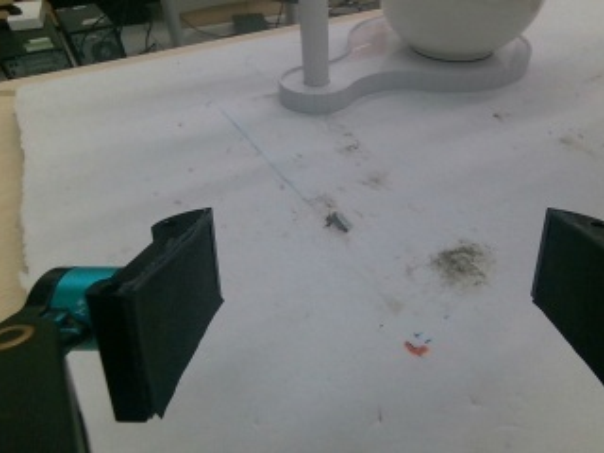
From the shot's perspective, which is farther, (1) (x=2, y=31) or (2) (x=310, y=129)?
(1) (x=2, y=31)

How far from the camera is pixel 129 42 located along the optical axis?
215.5 centimetres

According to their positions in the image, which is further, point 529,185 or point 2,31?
point 2,31

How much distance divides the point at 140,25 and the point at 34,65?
4.159ft

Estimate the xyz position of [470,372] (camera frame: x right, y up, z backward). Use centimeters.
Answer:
(6.5, -5.6, -15.1)

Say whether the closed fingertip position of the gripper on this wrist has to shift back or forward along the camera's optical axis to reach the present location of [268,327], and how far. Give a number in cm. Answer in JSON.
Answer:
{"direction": "forward", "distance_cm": 6.1}

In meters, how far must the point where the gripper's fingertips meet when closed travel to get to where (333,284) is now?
0.08

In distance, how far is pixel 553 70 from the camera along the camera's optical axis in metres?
0.36

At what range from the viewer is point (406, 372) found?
0.15 meters

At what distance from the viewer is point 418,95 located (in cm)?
32.5

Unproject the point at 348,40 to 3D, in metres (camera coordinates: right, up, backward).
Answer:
(0.045, 0.179, -0.390)

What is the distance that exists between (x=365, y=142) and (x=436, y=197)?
2.76 inches

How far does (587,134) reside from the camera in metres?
0.27

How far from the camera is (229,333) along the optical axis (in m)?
0.17

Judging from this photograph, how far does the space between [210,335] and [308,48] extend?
0.22 meters

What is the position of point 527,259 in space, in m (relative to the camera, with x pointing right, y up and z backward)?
(0.111, -0.016, -0.192)

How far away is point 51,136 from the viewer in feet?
0.98

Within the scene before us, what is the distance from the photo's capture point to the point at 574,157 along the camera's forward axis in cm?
25.3

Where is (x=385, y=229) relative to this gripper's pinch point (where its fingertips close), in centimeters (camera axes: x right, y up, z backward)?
(2.4, 0.6, -10.1)

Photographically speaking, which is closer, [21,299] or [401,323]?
[401,323]

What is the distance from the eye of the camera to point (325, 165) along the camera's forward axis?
258 millimetres

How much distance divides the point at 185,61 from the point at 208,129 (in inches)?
5.35

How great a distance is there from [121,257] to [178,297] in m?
0.14

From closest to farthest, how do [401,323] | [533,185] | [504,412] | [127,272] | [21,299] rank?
[127,272]
[504,412]
[401,323]
[21,299]
[533,185]

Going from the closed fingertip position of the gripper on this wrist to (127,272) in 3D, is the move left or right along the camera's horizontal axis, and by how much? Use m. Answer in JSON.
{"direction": "left", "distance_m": 0.050}

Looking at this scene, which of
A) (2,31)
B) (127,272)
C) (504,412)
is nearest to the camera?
(127,272)

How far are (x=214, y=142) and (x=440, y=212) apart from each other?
0.16 metres
